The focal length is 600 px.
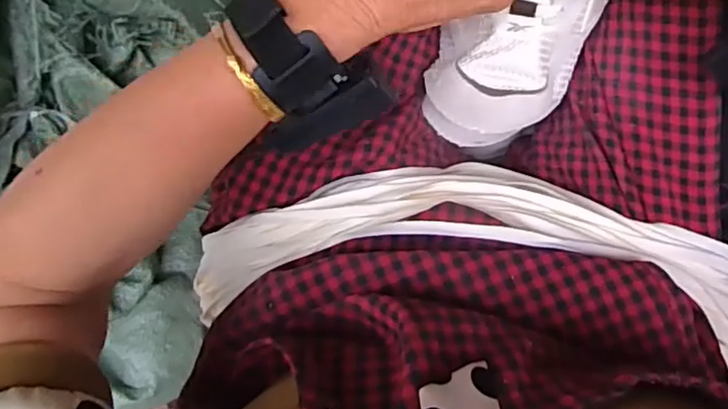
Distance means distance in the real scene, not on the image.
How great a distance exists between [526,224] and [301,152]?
0.491ft

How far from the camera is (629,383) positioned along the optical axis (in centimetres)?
24.6

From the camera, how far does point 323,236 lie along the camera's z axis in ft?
1.23

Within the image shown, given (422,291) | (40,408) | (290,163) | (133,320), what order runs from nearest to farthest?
(40,408) < (422,291) < (290,163) < (133,320)

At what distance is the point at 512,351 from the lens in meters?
0.27

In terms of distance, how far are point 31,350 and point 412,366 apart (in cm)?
15.4

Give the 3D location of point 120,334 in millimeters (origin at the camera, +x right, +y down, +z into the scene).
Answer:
(-254, 137, 651)

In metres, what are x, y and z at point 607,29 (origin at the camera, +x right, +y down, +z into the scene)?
(0.155, -0.112, 0.375)

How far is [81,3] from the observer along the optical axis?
0.60 m

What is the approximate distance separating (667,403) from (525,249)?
104 mm

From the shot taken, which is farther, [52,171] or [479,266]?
[479,266]

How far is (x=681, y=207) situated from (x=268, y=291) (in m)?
0.25

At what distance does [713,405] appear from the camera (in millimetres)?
259

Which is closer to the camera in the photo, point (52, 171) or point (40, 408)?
point (40, 408)

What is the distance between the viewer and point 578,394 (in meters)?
0.25

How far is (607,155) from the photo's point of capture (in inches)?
14.73

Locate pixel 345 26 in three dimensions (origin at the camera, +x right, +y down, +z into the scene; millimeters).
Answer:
(-8, -83, 284)

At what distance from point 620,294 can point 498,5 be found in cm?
16.4

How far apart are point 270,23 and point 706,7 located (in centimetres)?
25.1

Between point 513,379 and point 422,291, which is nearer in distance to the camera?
point 513,379

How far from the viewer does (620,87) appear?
0.37 meters

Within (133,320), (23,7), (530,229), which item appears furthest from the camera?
(133,320)

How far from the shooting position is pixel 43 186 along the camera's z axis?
0.915ft
